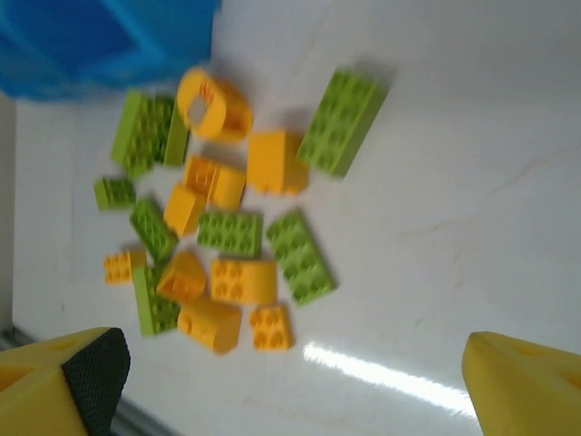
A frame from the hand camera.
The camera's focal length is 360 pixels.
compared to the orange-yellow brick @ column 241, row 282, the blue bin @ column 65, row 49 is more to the left in this shot.
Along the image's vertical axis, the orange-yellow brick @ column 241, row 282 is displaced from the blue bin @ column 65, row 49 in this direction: down.
